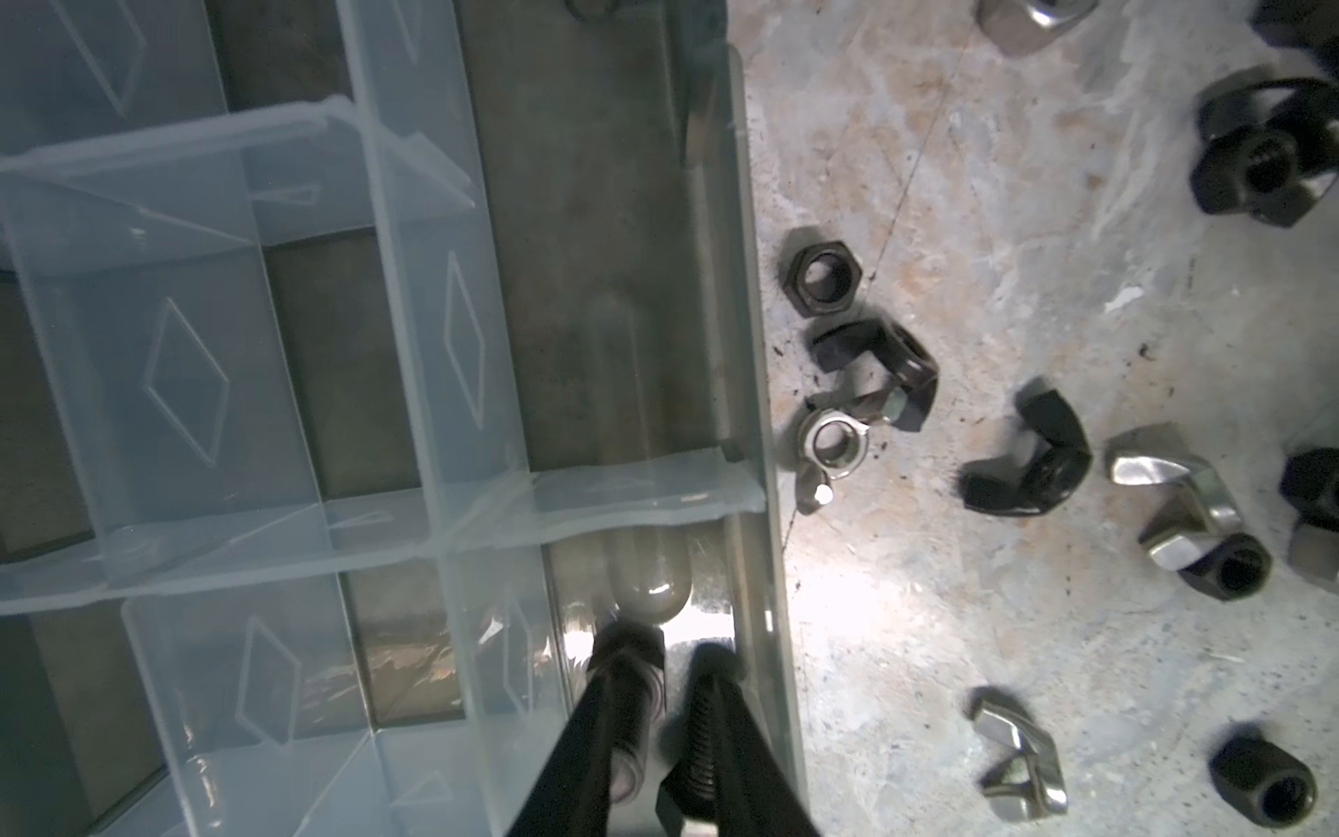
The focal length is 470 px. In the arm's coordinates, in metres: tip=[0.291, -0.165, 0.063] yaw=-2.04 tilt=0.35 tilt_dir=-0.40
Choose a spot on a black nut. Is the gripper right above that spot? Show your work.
Black nut: at (820, 294)
Spot straight below the gripper: (660, 580)
Offset right in the picture ~ 0.046 m
Offset up in the picture ~ 0.082 m
Picture right, in the arm's axes = (cos(yaw), sin(yaw)) = (cos(-2.04), sin(-2.04)) = (-0.452, -0.892)
Picture up, in the arm's axes = (-sin(yaw), cos(yaw)) = (0.892, -0.452)
Move = offset right * picture right + offset up * picture up = 0.046 * (-0.452, -0.892) + 0.082 * (0.892, -0.452) = (0.052, -0.078) m
Goal = tip + move = (0.291, -0.165) + (0.052, -0.078) = (0.343, -0.243) m
Distance to move = sqrt(0.052**2 + (-0.078)**2) = 0.094 m
Lined up (within 0.02 m)? 0.094 >= 0.02, so no
